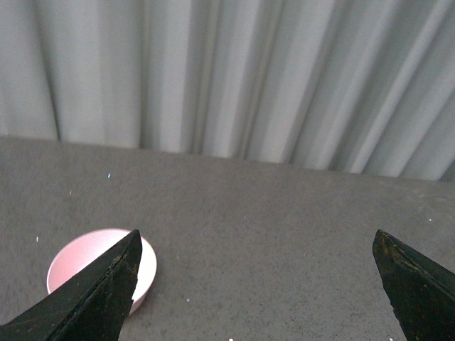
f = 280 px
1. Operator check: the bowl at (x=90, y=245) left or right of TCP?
left
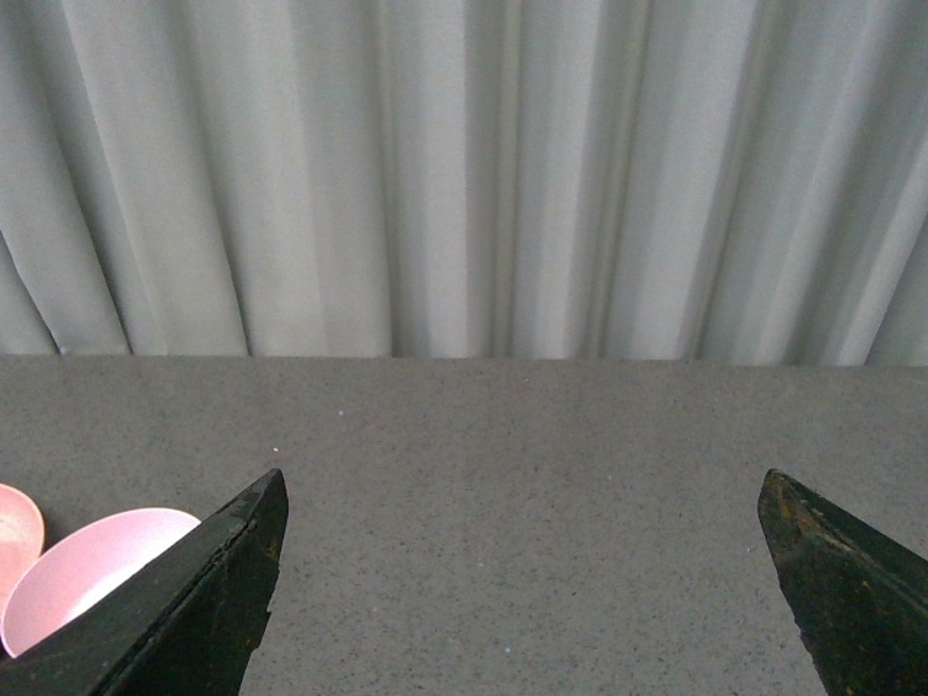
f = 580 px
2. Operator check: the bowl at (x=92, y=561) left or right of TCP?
left
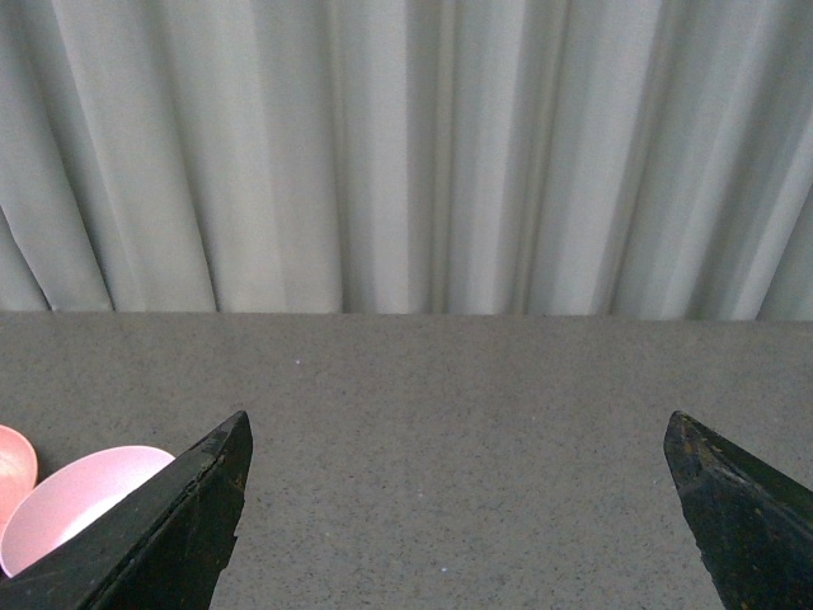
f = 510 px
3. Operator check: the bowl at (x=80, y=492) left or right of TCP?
left
